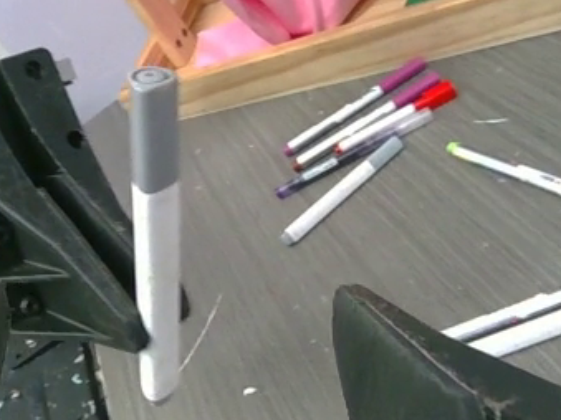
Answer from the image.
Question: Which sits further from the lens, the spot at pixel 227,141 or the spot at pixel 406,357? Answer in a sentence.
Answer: The spot at pixel 227,141 is further away.

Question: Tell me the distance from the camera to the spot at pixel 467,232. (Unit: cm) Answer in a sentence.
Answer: It's 46 centimeters away.

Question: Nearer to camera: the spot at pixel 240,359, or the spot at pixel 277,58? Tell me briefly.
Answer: Going with the spot at pixel 240,359.

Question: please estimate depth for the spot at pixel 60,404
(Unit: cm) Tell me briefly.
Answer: Roughly 54 centimeters.

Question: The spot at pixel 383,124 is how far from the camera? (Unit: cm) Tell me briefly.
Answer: 56 centimeters from the camera.

